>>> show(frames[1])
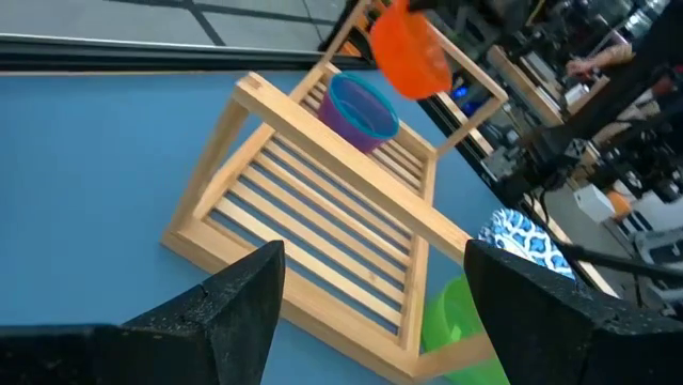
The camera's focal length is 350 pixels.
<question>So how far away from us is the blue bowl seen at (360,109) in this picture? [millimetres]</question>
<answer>497</answer>
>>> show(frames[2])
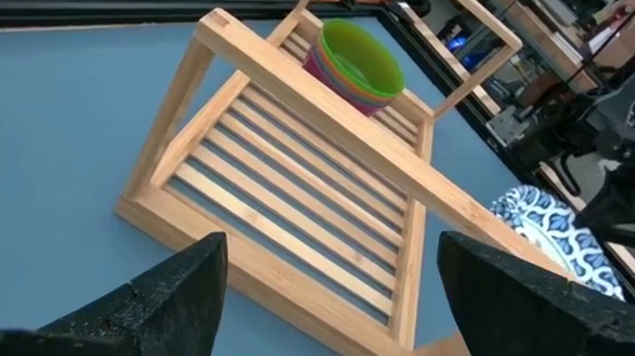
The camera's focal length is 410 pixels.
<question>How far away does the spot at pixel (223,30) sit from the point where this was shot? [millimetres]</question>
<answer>168</answer>
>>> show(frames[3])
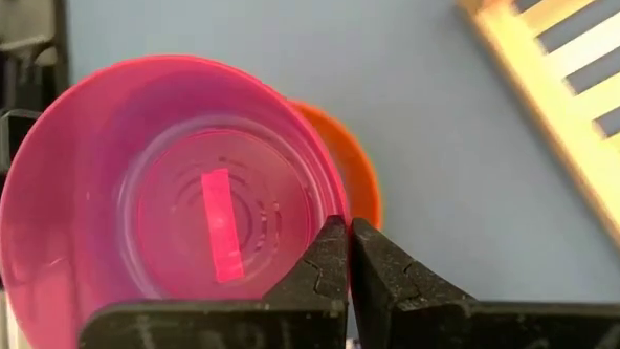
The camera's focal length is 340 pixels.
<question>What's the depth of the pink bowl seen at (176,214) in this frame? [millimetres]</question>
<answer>141</answer>
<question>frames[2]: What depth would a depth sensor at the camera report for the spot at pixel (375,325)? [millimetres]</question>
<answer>337</answer>
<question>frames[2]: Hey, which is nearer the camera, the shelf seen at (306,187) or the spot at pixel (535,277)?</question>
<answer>spot at pixel (535,277)</answer>
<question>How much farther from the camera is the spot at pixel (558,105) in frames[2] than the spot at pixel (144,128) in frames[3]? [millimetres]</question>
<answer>522</answer>
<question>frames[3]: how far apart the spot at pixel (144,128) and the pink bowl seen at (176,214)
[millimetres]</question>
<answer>37</answer>
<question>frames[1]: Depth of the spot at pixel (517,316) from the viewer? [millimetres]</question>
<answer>79</answer>
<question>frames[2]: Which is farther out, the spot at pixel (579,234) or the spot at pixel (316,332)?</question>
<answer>spot at pixel (579,234)</answer>
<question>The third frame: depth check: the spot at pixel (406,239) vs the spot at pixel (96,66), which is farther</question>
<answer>spot at pixel (96,66)</answer>
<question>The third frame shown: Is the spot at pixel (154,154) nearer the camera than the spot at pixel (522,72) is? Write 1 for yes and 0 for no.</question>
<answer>1</answer>
